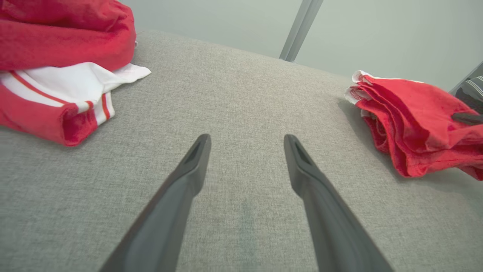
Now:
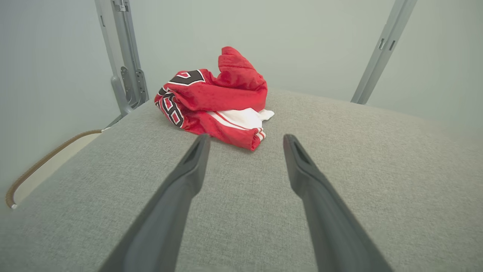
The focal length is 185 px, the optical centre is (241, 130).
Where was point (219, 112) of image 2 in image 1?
[19, 74]
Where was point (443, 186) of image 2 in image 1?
[359, 167]
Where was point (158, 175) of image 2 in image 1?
out of view
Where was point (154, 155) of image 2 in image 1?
out of view
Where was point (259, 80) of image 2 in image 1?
[107, 12]
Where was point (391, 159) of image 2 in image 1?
[304, 135]
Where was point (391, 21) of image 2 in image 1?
out of view
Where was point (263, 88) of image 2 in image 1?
[122, 28]
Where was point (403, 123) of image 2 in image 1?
[325, 84]
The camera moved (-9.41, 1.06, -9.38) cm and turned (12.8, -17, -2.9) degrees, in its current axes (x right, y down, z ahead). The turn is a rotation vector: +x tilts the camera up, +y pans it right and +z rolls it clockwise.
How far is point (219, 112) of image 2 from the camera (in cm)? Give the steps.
Same point in image 1: (19, 74)
Lens distortion: too large to triangulate
Estimated depth ≈ 28.5 cm
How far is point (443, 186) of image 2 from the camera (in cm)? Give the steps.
Same point in image 1: (359, 167)
Lens distortion: too large to triangulate
Estimated depth ≈ 23.0 cm
